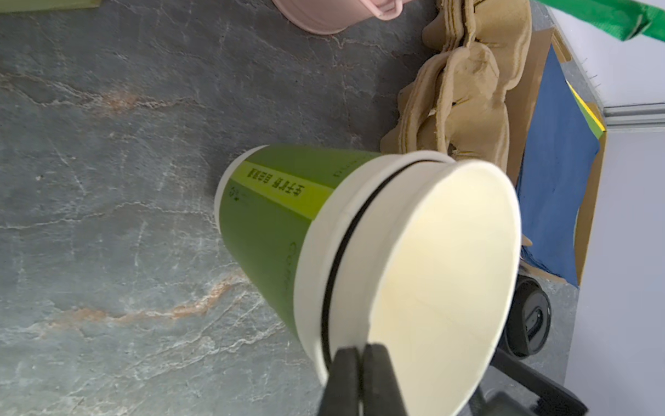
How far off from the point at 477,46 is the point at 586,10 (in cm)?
14.7

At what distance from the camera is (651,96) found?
61.4 centimetres

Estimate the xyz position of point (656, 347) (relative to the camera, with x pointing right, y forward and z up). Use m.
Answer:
(0.489, 0.559, -0.193)

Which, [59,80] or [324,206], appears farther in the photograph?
[59,80]

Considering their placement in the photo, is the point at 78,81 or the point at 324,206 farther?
the point at 78,81

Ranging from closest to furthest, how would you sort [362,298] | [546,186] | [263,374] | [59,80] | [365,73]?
[362,298], [59,80], [263,374], [365,73], [546,186]

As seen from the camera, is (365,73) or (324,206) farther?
(365,73)

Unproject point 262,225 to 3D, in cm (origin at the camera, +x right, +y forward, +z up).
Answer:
(-2.6, 14.7, -0.6)

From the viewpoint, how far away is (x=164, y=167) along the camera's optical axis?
20.6 cm

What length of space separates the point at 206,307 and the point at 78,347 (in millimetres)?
61

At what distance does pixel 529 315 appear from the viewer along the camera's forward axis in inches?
16.92

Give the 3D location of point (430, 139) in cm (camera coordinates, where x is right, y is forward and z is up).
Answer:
(6.7, 24.5, 4.5)

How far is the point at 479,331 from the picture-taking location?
0.15 m

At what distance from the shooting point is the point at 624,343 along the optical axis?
584 millimetres

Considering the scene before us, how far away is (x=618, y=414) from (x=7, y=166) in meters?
0.76

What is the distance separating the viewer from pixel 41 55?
0.555ft

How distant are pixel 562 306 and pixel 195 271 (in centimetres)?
56.1

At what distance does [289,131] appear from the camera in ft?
0.82

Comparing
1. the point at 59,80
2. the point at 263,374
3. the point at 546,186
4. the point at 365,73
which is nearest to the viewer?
the point at 59,80

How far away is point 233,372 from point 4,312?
0.395ft

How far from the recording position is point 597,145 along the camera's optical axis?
473 mm

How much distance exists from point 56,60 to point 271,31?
0.378ft

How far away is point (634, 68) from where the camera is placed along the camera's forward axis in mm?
570
